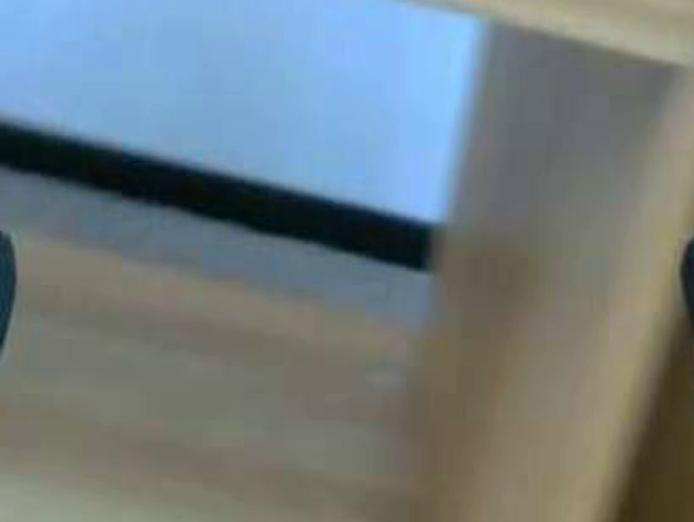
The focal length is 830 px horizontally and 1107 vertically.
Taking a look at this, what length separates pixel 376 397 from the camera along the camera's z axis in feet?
2.182

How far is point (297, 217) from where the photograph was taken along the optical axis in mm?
1018

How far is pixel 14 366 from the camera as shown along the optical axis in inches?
23.61

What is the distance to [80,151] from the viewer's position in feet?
3.291
